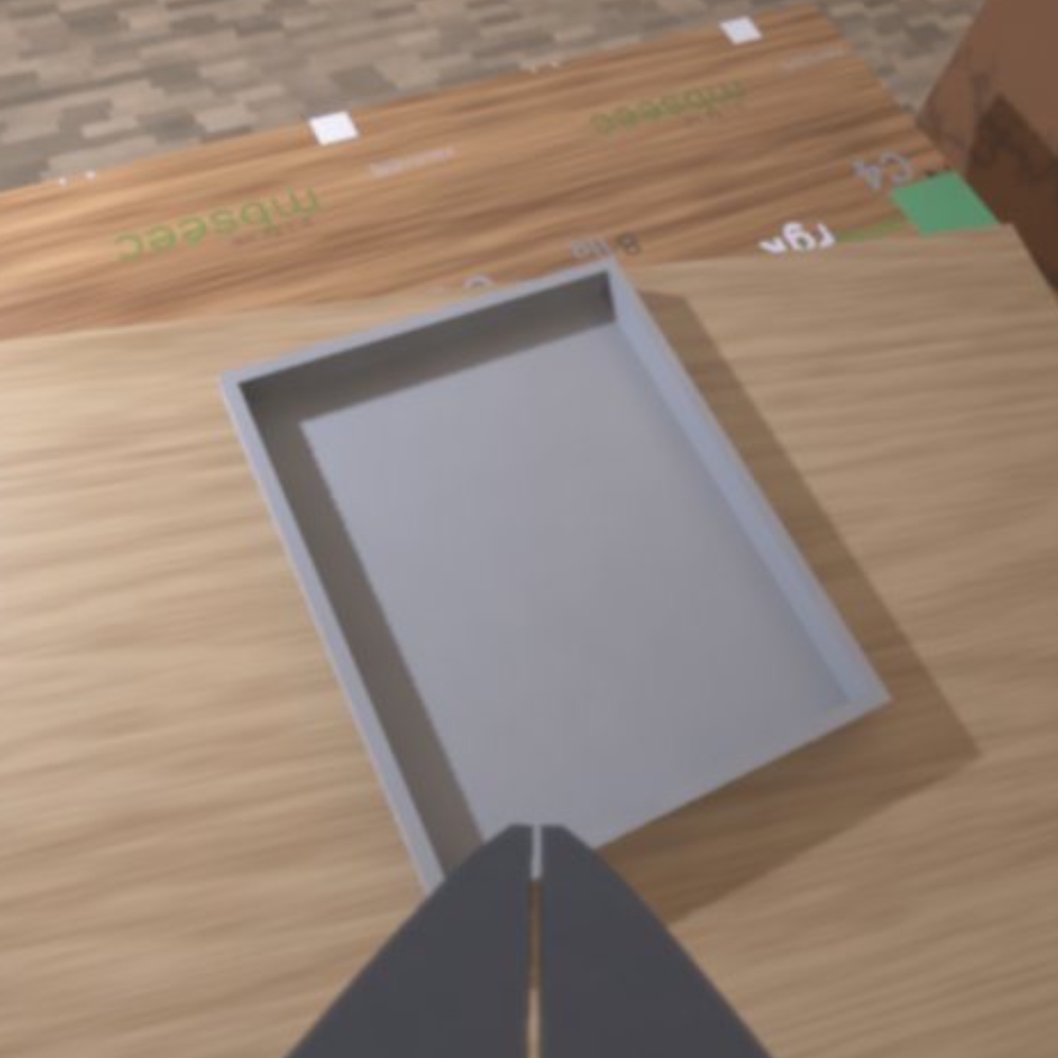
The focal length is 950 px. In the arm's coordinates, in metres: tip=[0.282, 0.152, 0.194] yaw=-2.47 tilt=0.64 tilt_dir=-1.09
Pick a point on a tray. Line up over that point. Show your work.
Tray: at (540, 567)
Spot straight below the gripper: (442, 937)
Offset right in the picture ≈ 0.032 m
Offset up in the picture ≈ 0.143 m
Picture right, in the arm's axes = (cos(yaw), sin(yaw)) = (cos(-2.47), sin(-2.47)) = (-0.783, -0.622)
Picture up, in the arm's axes = (-sin(yaw), cos(yaw)) = (0.622, -0.783)
Move = offset right × picture right + offset up × picture up = 0.032 × (-0.783, -0.622) + 0.143 × (0.622, -0.783) = (0.064, -0.132) m
Goal = tip + move = (0.282, 0.152) + (0.064, -0.132) = (0.346, 0.020) m
Length of the move = √(0.064² + (-0.132)²) = 0.147 m
Already lined up (within 0.02 m)? 0.147 ≥ 0.02, so no
